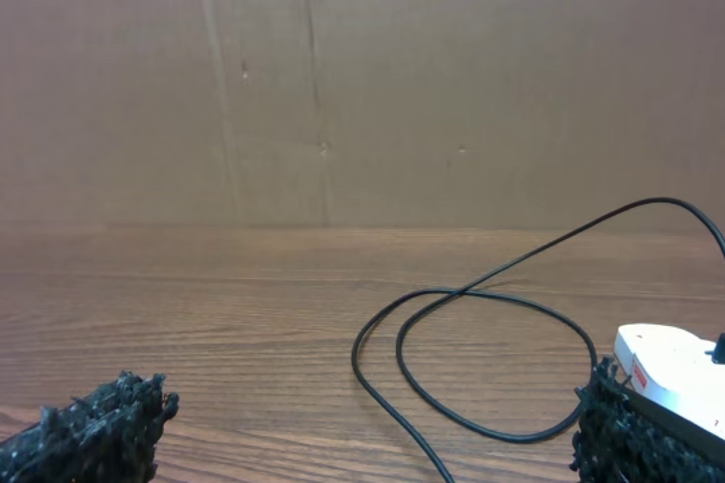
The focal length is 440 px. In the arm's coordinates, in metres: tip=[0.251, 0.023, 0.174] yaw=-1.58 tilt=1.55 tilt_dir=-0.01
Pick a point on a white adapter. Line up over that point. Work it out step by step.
White adapter: at (712, 393)
Spot straight below the gripper: below the image
Error right in the image ≈ 0.195 m
Error up in the image ≈ 0.125 m
Image right, in the arm's axes = (cos(yaw), sin(yaw)) = (cos(-1.58), sin(-1.58)) = (-0.009, -1.000)
Image up, in the arm's axes = (-sin(yaw), cos(yaw)) = (1.000, -0.009)
Move = error right × image right + error up × image up = 0.195 × (-0.009, -1.000) + 0.125 × (1.000, -0.009) = (0.123, -0.196) m
Target = tip + move = (0.251, 0.023) + (0.123, -0.196) = (0.374, -0.173) m
Distance to move = √(0.123² + (-0.196)²) = 0.231 m
Lined up to begin with (within 0.02 m)? 0.231 ≥ 0.02, so no
